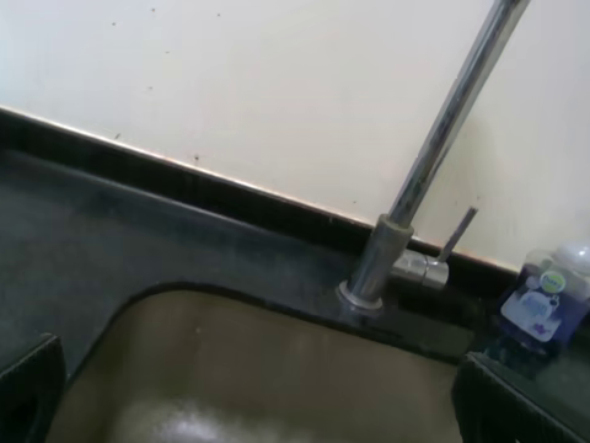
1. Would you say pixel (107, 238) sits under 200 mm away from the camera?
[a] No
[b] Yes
a
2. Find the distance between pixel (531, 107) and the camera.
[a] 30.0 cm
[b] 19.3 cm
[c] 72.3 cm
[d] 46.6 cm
d
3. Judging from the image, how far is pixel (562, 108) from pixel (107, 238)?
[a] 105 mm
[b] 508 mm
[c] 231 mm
b
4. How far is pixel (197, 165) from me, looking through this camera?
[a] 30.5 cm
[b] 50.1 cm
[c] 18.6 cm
b
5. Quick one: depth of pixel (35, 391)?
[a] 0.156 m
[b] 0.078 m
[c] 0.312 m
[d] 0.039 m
b
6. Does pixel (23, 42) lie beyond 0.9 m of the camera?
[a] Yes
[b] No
b
